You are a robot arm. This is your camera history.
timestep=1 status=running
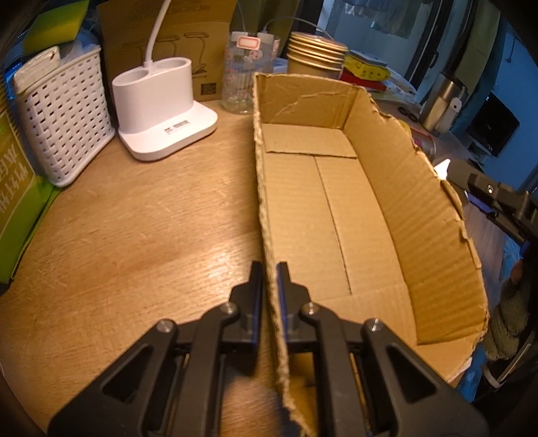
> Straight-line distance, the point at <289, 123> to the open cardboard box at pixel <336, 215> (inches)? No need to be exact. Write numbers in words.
Five inches
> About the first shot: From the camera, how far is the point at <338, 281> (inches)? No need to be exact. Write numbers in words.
Five inches
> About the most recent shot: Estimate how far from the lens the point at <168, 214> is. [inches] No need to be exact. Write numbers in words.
Six inches
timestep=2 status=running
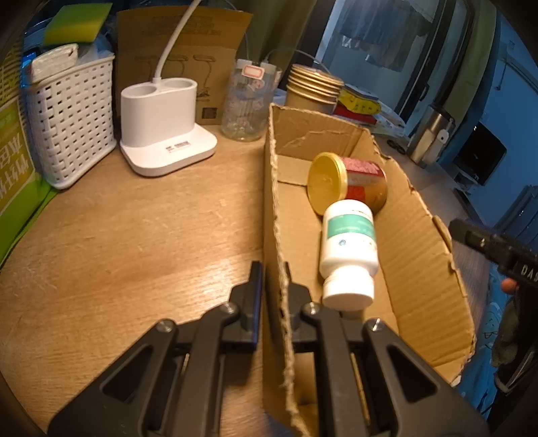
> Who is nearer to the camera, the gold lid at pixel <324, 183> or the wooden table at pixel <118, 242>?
The wooden table
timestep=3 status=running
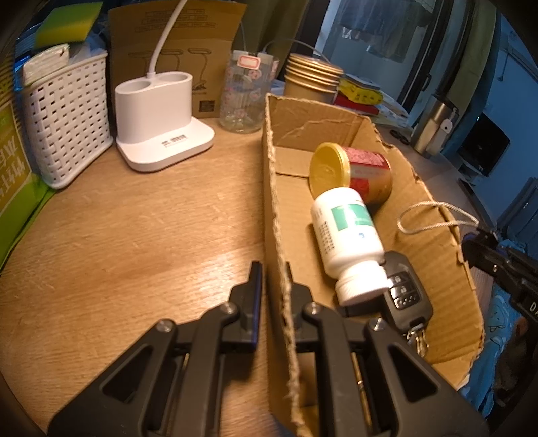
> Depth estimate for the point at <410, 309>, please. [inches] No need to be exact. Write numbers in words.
Four inches
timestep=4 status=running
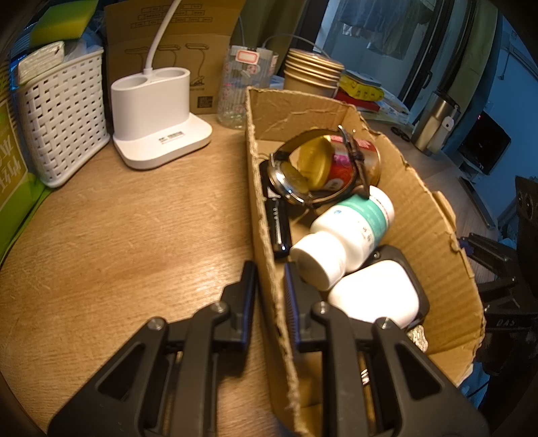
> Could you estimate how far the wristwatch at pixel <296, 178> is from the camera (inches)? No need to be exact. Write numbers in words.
Six inches
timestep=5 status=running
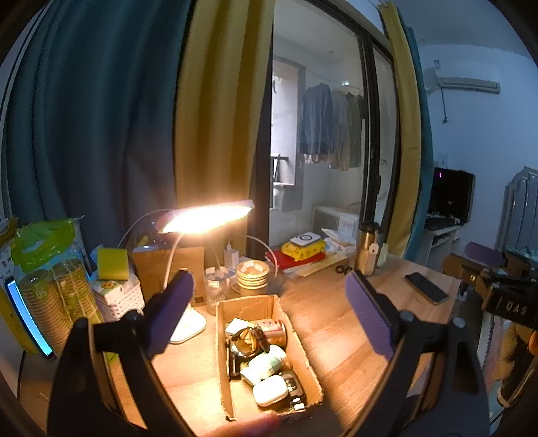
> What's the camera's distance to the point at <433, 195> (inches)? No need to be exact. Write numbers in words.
Fifty-seven inches
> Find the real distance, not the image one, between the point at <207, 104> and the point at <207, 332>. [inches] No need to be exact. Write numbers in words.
Twenty-one inches
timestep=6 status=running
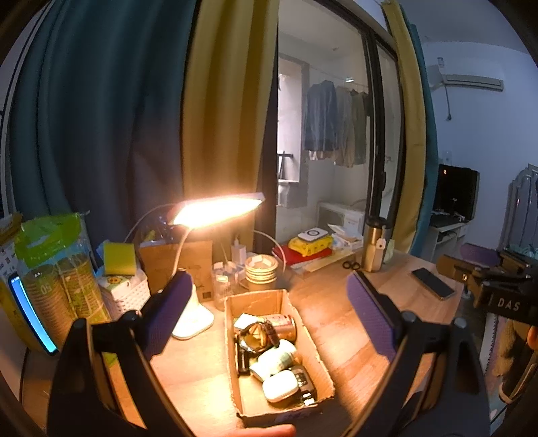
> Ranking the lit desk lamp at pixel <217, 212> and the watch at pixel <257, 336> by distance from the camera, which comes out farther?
The watch
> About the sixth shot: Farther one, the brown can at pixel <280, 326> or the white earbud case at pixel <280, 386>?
The brown can
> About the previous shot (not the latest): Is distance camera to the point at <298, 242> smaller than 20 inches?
Nope
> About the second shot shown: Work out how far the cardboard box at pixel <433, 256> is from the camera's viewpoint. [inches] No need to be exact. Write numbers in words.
Five inches
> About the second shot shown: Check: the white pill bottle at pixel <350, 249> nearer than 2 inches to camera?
Nope
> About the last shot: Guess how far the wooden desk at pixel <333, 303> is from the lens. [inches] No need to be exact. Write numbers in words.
Eighteen inches
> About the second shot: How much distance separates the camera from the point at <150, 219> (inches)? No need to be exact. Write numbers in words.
Six inches
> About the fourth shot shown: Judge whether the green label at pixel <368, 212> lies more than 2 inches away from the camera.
Yep
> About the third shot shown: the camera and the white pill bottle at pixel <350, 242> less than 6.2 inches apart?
Yep
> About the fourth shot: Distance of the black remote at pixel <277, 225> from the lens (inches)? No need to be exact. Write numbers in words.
Five inches
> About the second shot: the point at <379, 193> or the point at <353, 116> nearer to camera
The point at <379, 193>
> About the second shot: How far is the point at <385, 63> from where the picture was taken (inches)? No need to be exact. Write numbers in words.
Forty-one inches
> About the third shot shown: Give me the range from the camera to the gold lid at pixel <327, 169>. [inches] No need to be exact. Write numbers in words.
Six inches
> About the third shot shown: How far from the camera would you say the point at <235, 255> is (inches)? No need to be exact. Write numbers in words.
Six inches
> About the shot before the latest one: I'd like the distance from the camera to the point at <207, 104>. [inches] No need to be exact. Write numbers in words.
Eighteen inches
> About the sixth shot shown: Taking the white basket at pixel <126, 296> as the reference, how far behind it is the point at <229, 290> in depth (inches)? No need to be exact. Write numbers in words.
Five inches
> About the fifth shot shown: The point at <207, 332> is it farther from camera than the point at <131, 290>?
Yep
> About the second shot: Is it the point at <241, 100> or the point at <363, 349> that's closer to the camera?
The point at <363, 349>
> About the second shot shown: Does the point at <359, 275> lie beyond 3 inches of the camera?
Yep
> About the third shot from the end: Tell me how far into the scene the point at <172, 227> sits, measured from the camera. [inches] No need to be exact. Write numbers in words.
Five inches
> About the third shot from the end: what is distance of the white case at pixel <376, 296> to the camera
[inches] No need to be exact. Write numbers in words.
Four inches
